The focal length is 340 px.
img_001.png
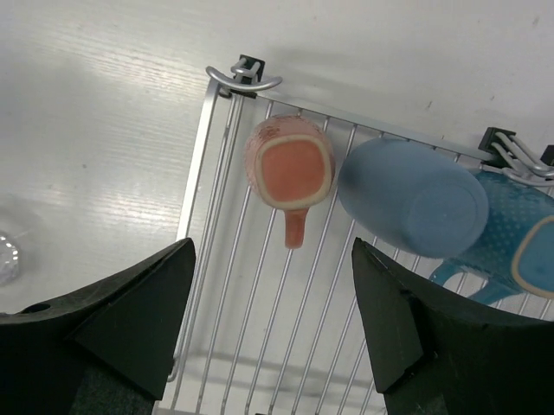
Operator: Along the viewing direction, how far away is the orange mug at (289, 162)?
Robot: 193 mm
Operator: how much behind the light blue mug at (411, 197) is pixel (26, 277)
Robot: 154 mm
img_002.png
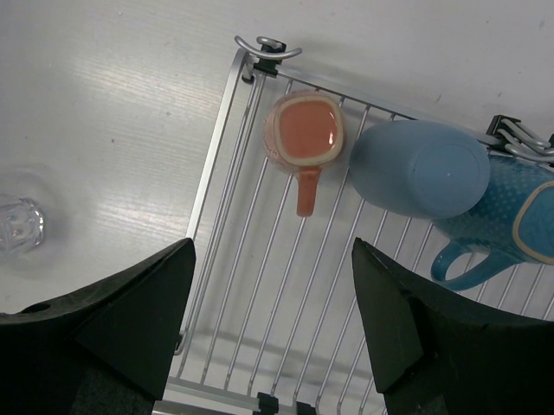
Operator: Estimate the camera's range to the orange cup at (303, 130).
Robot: 212 mm
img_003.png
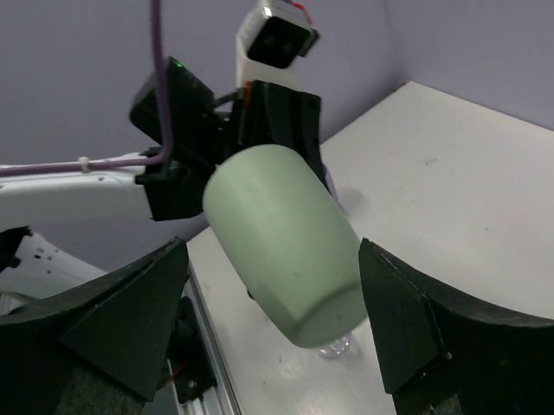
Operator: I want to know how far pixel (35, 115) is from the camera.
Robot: 594 mm
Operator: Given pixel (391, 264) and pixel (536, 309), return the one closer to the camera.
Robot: pixel (391, 264)
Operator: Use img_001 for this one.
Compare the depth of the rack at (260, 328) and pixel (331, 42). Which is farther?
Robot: the rack at (260, 328)
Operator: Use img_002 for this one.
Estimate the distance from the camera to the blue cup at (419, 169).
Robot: 202 mm
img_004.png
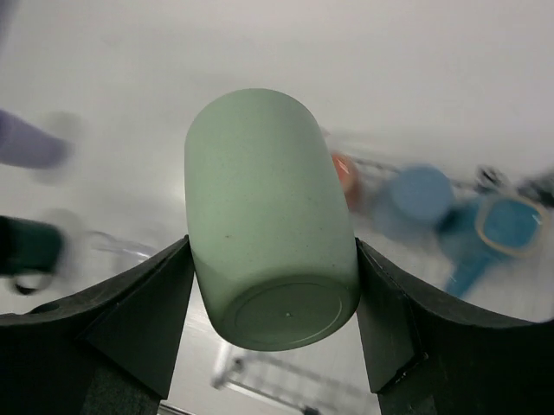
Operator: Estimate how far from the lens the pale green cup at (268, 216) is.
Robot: 108 mm
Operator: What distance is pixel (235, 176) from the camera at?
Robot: 120 mm
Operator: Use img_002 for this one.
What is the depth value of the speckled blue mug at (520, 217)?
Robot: 209 mm
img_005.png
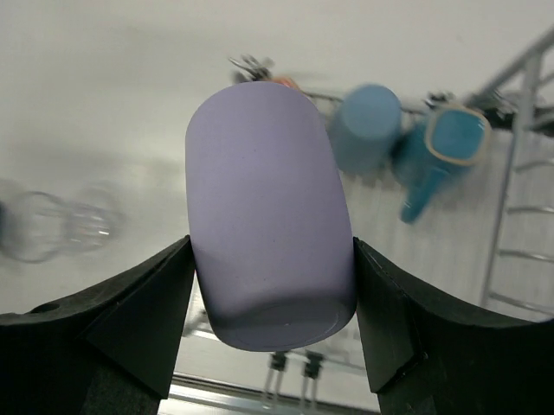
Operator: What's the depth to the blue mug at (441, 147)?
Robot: 293 mm
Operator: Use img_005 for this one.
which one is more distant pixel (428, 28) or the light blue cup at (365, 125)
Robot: pixel (428, 28)
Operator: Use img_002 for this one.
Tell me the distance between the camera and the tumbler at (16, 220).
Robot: 356 mm
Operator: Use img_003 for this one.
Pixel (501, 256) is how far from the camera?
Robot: 498 mm
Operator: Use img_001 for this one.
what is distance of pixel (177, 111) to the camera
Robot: 313 mm
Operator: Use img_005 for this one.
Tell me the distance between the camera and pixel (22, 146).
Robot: 497 mm
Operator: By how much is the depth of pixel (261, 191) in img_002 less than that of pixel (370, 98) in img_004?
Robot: 134 mm
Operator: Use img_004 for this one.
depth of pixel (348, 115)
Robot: 490 mm
